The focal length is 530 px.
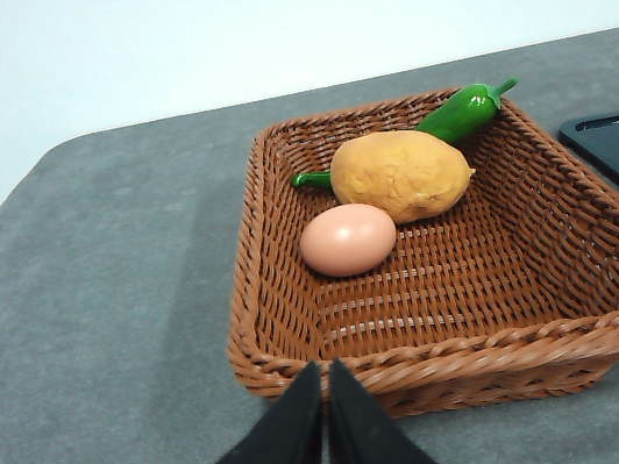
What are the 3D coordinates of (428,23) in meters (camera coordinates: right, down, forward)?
(0.154, -0.268, 0.688)

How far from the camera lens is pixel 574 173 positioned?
287 mm

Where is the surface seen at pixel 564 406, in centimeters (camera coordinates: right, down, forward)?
(11.6, 7.9, 23.6)

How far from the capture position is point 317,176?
411 mm

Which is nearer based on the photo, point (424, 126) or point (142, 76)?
point (424, 126)

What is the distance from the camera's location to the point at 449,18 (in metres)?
0.687

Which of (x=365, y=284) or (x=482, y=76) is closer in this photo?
(x=365, y=284)

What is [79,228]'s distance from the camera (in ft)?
1.570

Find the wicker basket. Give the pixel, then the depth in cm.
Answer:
(283, 285), 28.2 cm

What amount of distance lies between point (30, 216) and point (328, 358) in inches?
14.91

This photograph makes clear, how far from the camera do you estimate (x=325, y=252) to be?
0.308 m

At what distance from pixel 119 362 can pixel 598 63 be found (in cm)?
60.0

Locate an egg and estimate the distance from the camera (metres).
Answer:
[348,237], 0.307 metres

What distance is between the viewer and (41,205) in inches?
21.24

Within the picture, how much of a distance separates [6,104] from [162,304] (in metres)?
0.472

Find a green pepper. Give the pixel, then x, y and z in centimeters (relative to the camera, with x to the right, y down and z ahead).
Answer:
(459, 112), at (10.8, -8.6, 38.1)

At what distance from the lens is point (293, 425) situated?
91 mm

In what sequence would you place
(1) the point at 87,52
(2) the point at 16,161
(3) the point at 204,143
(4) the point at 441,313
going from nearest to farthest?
(4) the point at 441,313 < (3) the point at 204,143 < (1) the point at 87,52 < (2) the point at 16,161

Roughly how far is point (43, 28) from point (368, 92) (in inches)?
15.48

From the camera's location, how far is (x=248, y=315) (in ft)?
0.758
